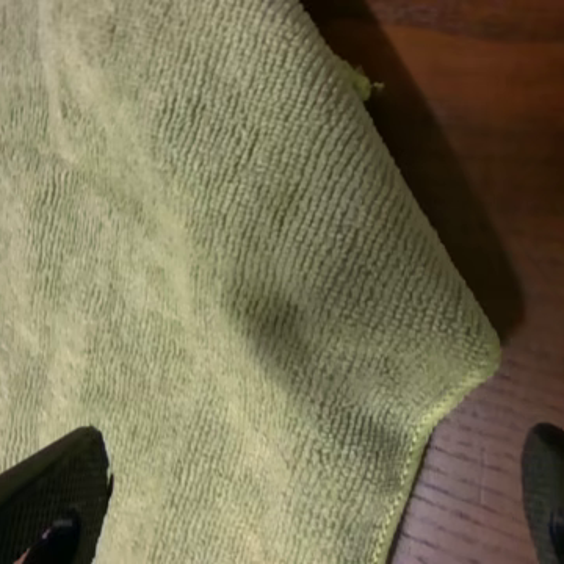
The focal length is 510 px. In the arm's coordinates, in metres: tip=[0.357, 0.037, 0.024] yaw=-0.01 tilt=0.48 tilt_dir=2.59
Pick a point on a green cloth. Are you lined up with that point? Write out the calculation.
Green cloth: at (129, 251)
Going straight down, the gripper lands at: (349, 413)
Gap right in the picture ~ -0.073 m
Gap up in the picture ~ 0.031 m
Picture right, in the arm's axes = (cos(yaw), sin(yaw)) = (cos(-0.01), sin(-0.01)) = (1.000, -0.010)
Picture up, in the arm's axes = (-sin(yaw), cos(yaw)) = (0.010, 1.000)
Move = gap right * picture right + gap up * picture up = -0.073 * (1.000, -0.010) + 0.031 * (0.010, 1.000) = (-0.073, 0.032) m
Target = tip + move = (0.357, 0.037) + (-0.073, 0.032) = (0.284, 0.069) m
Distance to move = sqrt((-0.073)**2 + 0.032**2) = 0.080 m
Lined up (within 0.02 m)? 0.080 >= 0.02, so no
